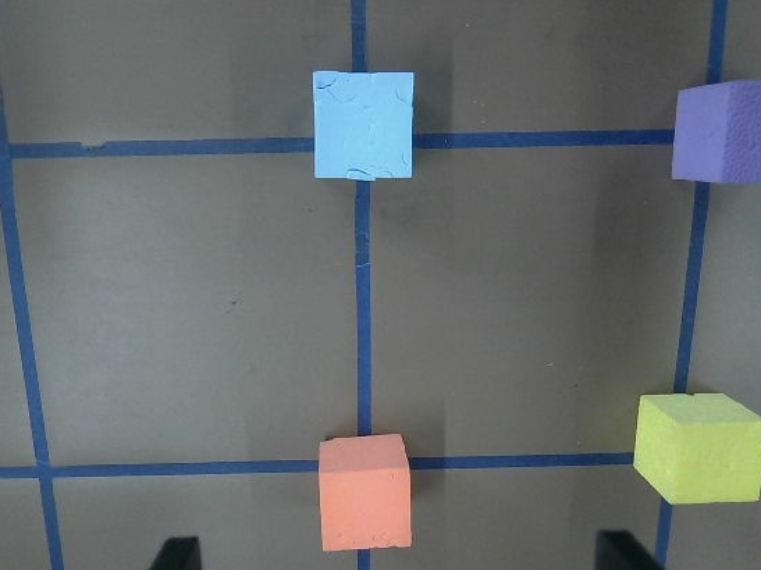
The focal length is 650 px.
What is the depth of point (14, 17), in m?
0.42
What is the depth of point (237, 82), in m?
0.43
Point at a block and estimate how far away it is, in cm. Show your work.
Position in the image: (361, 107)
Edges: (363, 74), (363, 180)
Apparent span = 180 − 74 = 106 px
Physical span ≈ 6.0 cm
Distance from the camera = focal length × physical span / apparent span = 650 × 6.0 / 106 = 36.8 cm
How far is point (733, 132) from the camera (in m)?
0.38
